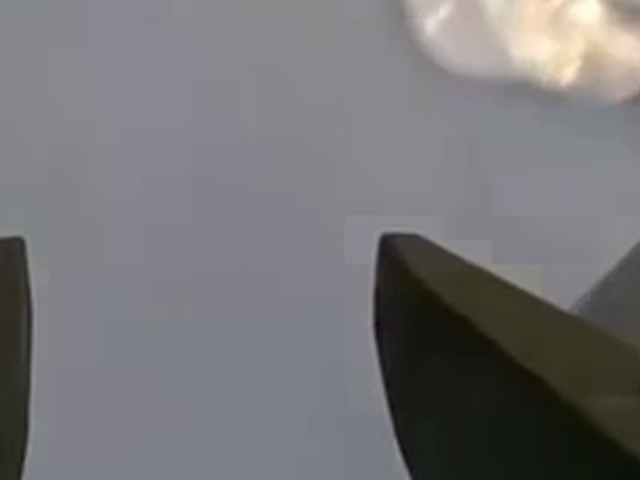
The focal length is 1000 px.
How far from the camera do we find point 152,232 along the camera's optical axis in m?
0.353

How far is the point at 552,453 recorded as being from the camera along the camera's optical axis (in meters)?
0.078

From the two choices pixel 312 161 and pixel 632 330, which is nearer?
pixel 632 330

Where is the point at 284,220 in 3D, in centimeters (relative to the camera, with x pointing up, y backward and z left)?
(0.8, -38.7, 1.4)

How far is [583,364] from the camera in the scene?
82 mm

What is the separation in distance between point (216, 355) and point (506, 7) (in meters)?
0.221

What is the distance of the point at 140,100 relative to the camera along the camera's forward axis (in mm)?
384

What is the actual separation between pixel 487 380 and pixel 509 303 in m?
0.010

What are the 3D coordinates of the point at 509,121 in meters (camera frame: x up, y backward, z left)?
(0.055, -0.487, -0.084)

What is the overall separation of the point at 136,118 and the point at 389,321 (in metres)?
0.288

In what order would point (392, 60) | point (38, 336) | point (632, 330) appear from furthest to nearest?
point (392, 60), point (632, 330), point (38, 336)

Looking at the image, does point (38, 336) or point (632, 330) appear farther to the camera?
point (632, 330)

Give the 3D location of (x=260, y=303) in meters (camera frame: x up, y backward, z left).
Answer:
(-0.022, -0.361, 0.022)

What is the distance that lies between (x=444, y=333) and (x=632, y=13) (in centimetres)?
41.5

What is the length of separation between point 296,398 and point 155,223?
76 mm

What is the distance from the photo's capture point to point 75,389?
0.307 metres

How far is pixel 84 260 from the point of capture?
1.095ft

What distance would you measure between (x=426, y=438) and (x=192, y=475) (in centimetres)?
22.6

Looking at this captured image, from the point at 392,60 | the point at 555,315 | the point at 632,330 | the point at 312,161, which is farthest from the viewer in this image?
the point at 392,60

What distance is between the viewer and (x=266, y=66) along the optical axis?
0.430m

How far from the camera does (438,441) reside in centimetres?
9.6

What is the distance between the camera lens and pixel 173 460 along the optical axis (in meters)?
0.313

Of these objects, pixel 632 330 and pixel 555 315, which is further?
pixel 632 330
